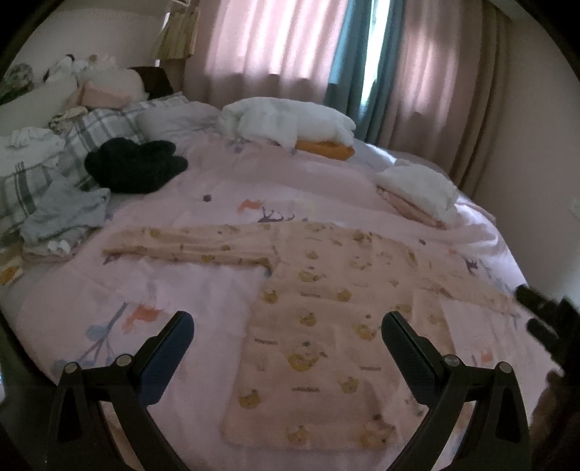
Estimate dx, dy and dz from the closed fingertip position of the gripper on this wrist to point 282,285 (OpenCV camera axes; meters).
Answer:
(-0.008, 0.024, 0.218)

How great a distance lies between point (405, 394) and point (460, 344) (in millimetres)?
180

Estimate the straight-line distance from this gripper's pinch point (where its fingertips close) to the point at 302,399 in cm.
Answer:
15.0

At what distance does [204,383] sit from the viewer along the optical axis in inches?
8.15

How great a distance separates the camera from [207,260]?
0.363 meters

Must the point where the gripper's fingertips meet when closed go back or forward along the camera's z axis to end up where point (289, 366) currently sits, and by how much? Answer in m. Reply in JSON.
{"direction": "forward", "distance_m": 0.108}

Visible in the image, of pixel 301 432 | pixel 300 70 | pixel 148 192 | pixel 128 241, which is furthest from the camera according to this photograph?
pixel 300 70

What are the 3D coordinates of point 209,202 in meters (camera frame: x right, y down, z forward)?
(-0.192, -0.112, 0.518)

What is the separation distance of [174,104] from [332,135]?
0.749 metres

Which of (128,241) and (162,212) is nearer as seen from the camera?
(128,241)

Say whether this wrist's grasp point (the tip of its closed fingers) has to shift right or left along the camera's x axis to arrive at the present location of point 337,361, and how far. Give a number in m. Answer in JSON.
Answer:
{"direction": "right", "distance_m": 0.061}

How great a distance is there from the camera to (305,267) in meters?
0.393

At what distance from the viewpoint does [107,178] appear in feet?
1.492

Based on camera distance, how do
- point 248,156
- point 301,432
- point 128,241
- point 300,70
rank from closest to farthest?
point 301,432
point 128,241
point 248,156
point 300,70

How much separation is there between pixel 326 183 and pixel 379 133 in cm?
85.9

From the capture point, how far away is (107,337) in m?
0.206

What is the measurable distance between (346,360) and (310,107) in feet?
2.641

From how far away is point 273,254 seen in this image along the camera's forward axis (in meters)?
0.407

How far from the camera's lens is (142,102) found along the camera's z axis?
699 millimetres

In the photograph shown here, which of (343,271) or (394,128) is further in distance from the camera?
(394,128)

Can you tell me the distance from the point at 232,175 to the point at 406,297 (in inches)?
22.95

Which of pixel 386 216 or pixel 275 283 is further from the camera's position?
pixel 386 216

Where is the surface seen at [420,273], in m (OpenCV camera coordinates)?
(0.293, 0.057, 0.431)

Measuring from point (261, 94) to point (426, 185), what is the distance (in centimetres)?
116.0

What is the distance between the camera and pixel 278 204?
0.551m

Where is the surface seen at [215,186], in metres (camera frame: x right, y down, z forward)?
(-0.206, -0.175, 0.594)

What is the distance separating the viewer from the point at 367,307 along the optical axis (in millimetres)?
328
